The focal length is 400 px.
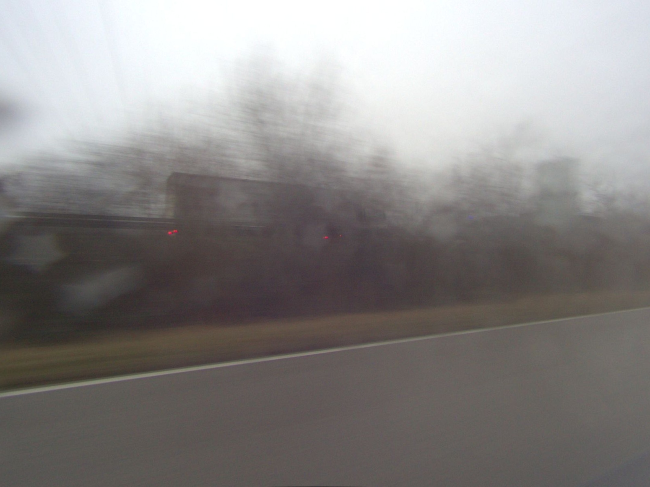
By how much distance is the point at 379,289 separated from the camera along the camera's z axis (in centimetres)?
1246

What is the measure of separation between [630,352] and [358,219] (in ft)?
28.1

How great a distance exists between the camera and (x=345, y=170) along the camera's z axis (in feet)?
40.7

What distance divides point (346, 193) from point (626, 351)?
7234 mm

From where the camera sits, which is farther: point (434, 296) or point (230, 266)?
point (434, 296)

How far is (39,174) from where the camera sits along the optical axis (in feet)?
30.5

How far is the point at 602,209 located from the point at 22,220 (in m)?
35.3

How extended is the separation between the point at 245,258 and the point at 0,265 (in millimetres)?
5036

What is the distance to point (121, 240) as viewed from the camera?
29.4 feet

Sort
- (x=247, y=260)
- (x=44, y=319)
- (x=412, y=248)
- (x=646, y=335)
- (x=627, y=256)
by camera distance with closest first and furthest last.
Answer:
1. (x=646, y=335)
2. (x=44, y=319)
3. (x=247, y=260)
4. (x=412, y=248)
5. (x=627, y=256)

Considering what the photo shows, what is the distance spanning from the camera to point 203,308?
950 centimetres

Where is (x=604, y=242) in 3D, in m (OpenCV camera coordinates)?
(14.25, -0.03, 20.58)

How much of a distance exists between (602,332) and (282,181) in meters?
8.92

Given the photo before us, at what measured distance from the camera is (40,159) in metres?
9.40

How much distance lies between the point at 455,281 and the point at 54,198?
1294 centimetres

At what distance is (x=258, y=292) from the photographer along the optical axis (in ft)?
33.7

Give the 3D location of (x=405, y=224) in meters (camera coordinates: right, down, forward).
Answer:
(2.69, -0.61, 13.48)

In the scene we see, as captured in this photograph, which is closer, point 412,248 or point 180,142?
point 180,142

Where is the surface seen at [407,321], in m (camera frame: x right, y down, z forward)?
(1.59, 1.44, 7.71)

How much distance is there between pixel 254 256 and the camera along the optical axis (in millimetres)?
10441

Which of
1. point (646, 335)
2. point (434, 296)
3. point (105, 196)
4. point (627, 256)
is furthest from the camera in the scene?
point (627, 256)

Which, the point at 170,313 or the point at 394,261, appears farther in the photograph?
the point at 394,261

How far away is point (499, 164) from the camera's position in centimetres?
1615
